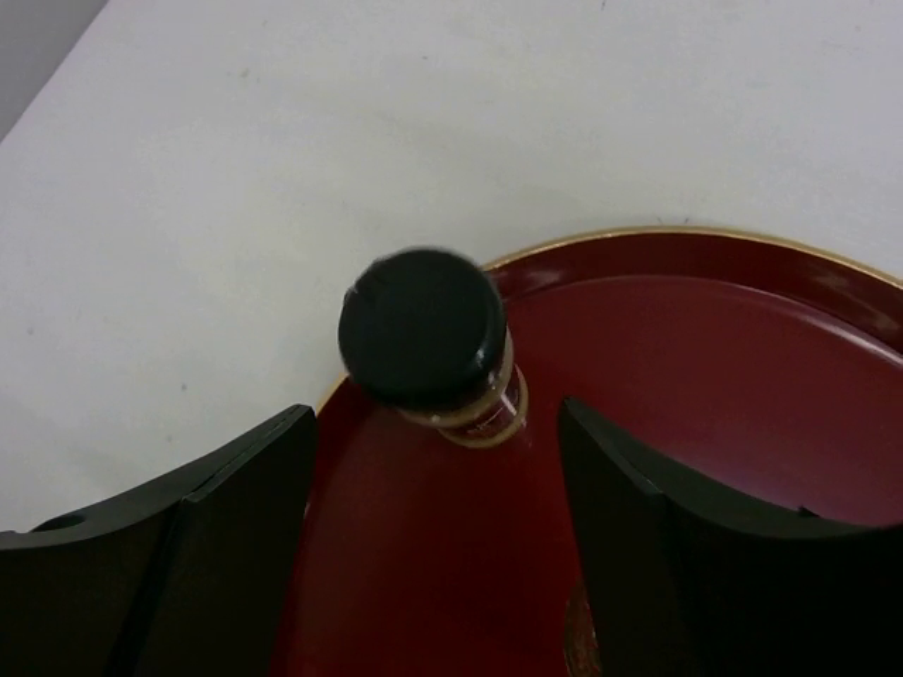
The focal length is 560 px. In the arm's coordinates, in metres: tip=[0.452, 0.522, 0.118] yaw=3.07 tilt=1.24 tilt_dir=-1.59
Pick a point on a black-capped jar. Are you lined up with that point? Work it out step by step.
Black-capped jar: at (425, 337)
Spot straight below the gripper: (435, 415)
Gap right in the picture ≈ 0.003 m
Gap up in the picture ≈ 0.013 m
Picture right, in the arm's axes = (cos(yaw), sin(yaw)) = (cos(3.07), sin(3.07)) = (-0.997, 0.072)
Picture up, in the arm's axes = (-sin(yaw), cos(yaw)) = (-0.072, -0.997)
Move = gap right × picture right + gap up × picture up = 0.003 × (-0.997, 0.072) + 0.013 × (-0.072, -0.997) = (-0.004, -0.013) m
New position = tip + move = (0.452, 0.522) + (-0.004, -0.013) = (0.448, 0.509) m
Length of the move = √((-0.004)² + (-0.013)²) = 0.014 m
Lined up (within 0.02 m)? 0.014 < 0.02, so yes
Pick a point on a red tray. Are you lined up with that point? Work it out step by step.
Red tray: at (741, 351)
Spot straight below the gripper: (435, 415)
Gap right in the picture ≈ 0.109 m
Gap up in the picture ≈ 0.038 m
Picture right, in the arm's axes = (cos(yaw), sin(yaw)) = (cos(3.07), sin(3.07)) = (-0.997, 0.072)
Picture up, in the arm's axes = (-sin(yaw), cos(yaw)) = (-0.072, -0.997)
Move = gap right × picture right + gap up × picture up = 0.109 × (-0.997, 0.072) + 0.038 × (-0.072, -0.997) = (-0.111, -0.030) m
New position = tip + move = (0.452, 0.522) + (-0.111, -0.030) = (0.341, 0.492) m
Length of the move = √((-0.111)² + (-0.030)²) = 0.115 m
Lined up (within 0.02 m)? 0.115 ≥ 0.02, so no
